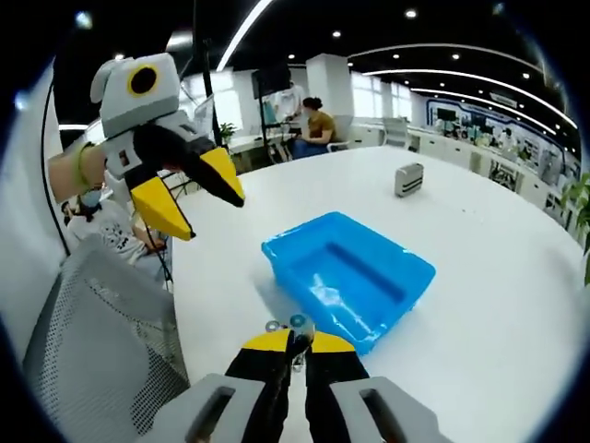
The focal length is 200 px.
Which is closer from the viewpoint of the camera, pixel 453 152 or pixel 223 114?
pixel 453 152

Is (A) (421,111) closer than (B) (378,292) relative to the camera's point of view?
No

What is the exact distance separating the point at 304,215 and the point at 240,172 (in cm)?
239.1

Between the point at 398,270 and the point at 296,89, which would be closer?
the point at 398,270

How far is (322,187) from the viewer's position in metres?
0.499

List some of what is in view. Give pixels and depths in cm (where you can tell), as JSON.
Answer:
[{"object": "container", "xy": [369, 295], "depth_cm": 20.7}, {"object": "tweezers", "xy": [293, 347]}, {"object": "mesh office chair", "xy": [102, 342]}]

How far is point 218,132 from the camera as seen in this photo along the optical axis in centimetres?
75.6

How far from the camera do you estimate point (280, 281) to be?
23.8 cm

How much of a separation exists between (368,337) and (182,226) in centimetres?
13.9

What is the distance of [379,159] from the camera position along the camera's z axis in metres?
0.731

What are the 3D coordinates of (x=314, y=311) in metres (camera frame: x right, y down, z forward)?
(0.016, 0.070, 0.170)

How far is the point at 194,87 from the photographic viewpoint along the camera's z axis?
2699mm

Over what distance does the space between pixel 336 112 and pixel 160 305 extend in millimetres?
4134

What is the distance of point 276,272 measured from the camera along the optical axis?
9.42 inches

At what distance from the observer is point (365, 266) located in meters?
0.243

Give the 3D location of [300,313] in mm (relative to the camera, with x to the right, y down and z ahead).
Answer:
(4, 85, 204)

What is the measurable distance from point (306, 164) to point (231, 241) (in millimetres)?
505

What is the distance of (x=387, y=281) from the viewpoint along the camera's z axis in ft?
0.707
